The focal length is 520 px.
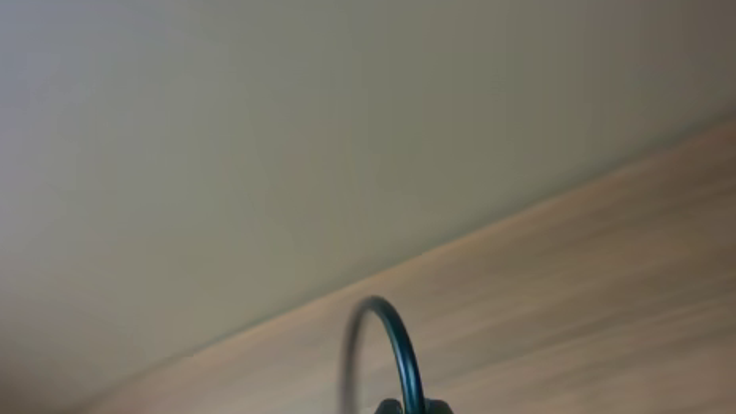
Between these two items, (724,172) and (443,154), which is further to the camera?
(443,154)

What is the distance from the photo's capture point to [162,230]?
760 mm

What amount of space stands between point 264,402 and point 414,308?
9.19 inches

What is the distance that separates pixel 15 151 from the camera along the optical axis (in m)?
0.707

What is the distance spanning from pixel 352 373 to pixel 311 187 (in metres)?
0.249

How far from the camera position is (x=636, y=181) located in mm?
592

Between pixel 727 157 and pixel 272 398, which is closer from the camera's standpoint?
pixel 727 157

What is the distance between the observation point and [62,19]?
24.00 inches

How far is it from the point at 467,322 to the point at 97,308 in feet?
1.997

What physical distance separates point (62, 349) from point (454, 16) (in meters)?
0.829

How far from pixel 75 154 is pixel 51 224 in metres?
0.132

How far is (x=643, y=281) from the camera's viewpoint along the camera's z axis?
0.477 meters

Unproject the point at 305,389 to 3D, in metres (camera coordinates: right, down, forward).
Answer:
(-0.077, 0.229, 0.644)

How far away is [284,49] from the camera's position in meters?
0.610

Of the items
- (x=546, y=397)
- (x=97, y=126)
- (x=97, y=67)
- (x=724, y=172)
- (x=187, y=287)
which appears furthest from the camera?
(x=187, y=287)

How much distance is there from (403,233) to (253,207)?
212 millimetres

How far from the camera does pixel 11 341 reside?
900 millimetres

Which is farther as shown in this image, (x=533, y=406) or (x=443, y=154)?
(x=443, y=154)

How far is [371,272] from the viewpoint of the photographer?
30.11 inches

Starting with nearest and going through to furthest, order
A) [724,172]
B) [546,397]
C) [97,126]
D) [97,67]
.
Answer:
[546,397] < [724,172] < [97,67] < [97,126]

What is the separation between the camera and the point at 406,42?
592mm

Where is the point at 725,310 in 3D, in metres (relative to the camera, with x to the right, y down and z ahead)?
(0.306, 0.088, 0.406)

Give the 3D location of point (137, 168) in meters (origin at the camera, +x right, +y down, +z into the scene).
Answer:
(-0.300, -0.049, 0.708)
